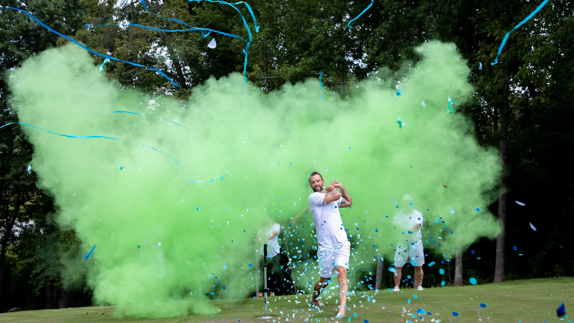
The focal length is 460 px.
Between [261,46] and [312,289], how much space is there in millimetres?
9135

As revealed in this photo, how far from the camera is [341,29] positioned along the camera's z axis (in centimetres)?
1444

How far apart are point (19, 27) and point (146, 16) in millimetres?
4722

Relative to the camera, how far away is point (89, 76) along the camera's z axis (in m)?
8.58

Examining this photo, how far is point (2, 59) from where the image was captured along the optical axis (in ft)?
55.7

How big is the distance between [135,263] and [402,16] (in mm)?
10556

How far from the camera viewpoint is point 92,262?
22.7 feet

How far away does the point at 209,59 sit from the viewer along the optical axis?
17844 millimetres

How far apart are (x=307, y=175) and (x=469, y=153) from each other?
298cm

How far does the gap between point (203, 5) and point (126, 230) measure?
13.6 meters

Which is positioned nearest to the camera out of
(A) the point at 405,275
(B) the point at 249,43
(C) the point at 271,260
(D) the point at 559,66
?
(C) the point at 271,260

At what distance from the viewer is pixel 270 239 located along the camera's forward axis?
21.9 feet

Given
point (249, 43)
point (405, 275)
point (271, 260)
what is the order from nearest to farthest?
point (271, 260) → point (249, 43) → point (405, 275)

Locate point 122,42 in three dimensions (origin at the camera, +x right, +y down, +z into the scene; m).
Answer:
(-5.33, -3.85, 14.77)

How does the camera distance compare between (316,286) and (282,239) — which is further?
(282,239)

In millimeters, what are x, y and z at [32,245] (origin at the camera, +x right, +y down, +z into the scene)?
(-10546, 3461, 18859)

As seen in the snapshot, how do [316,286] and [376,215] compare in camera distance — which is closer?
[316,286]

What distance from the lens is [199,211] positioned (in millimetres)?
6504

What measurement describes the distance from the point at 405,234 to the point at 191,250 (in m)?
3.20

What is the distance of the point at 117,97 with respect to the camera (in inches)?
385

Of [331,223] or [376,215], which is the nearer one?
[331,223]

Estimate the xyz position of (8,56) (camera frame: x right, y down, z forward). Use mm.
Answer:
(-10203, -3836, 16703)

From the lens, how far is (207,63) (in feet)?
58.5
